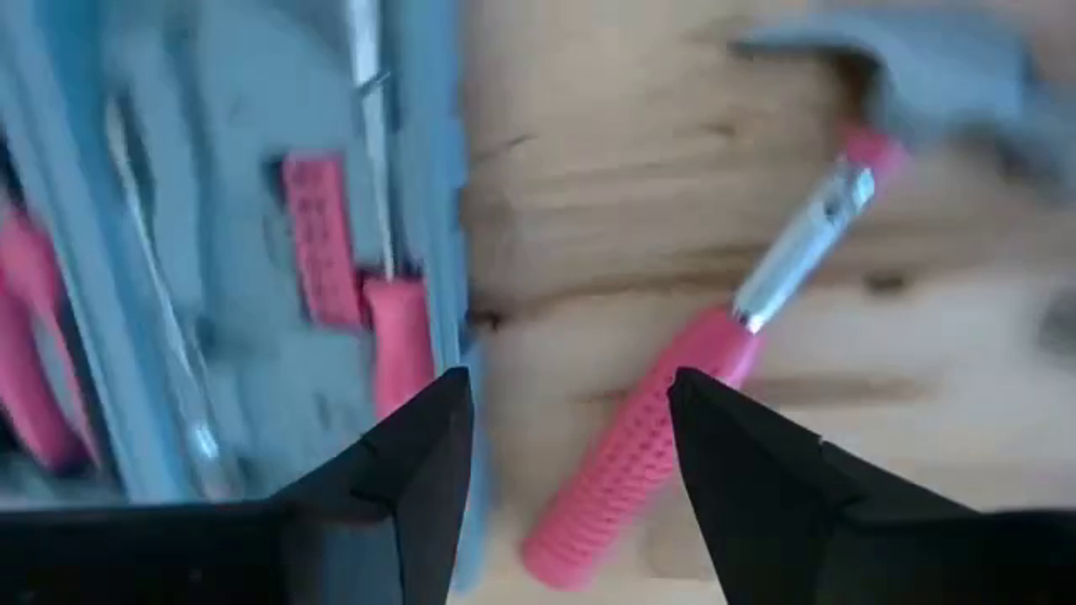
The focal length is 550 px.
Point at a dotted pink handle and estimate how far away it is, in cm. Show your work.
Location: (629, 464)
Edges: (610, 428), (669, 473)
Apparent size = √((669 - 610)² + (473 - 428)²) = 74 px
Physical size ≈ 2.1 cm
Depth = focal length · physical size / apparent size = 550 · 2.1 / 74 = 15.6 cm
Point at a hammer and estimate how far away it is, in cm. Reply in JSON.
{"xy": [959, 86], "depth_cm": 12.0}
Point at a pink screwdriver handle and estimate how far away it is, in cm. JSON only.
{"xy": [394, 296], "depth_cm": 15.6}
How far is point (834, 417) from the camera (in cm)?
15.1
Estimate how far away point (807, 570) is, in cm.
6.7
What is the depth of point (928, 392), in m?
0.142
